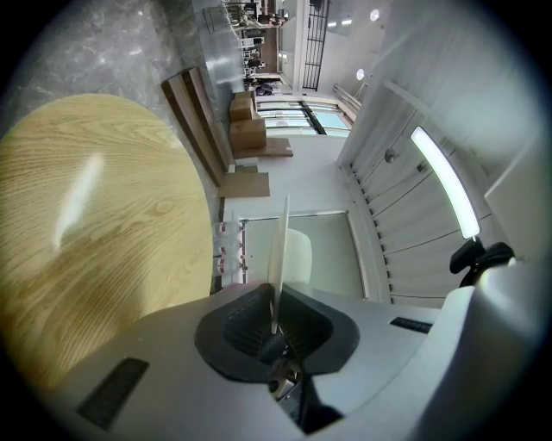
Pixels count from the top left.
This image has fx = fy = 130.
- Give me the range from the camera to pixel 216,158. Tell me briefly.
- Along the camera's viewing axis, pixel 216,158 is 2.03 meters out.
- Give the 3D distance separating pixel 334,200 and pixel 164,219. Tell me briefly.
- The estimated distance from pixel 164,219 to pixel 334,200 is 2.60 meters.
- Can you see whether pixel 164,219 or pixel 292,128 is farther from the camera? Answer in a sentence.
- Of pixel 164,219 and pixel 292,128, the more distant from the viewpoint is pixel 292,128.
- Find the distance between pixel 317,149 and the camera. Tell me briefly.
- The picture puts pixel 317,149 at a depth of 2.90 meters.
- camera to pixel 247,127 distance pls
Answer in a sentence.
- From where the picture was taken, pixel 247,127 is about 2.10 meters away.
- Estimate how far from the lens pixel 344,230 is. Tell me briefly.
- The camera sees pixel 344,230 at a depth of 2.32 meters.
